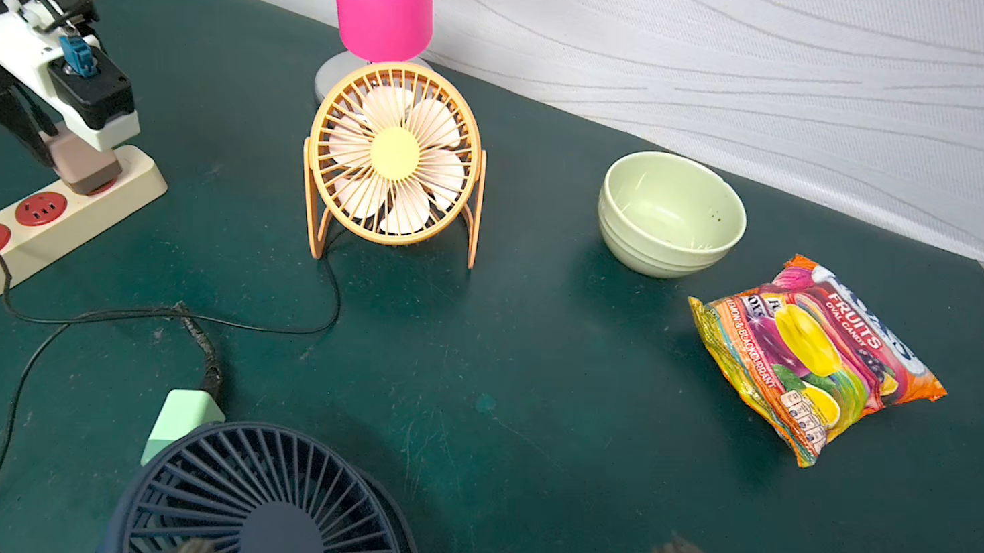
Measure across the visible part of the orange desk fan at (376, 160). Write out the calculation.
True span ≈ 14.2 cm
Edge pixels: (303, 156), (485, 168)
Apparent span = √((485 - 303)² + (168 - 156)²) = 182 px
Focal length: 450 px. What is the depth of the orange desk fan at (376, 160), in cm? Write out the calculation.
Distance = focal length · true span / apparent span = 450 · 14.2 / 182 = 35.1 cm
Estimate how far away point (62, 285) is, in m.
0.377
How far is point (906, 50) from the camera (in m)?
0.404
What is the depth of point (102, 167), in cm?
38.8
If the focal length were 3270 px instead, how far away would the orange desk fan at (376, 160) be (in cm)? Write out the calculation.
Distance = focal length · true span / apparent span = 3270 · 14.2 / 182 = 255.1 cm
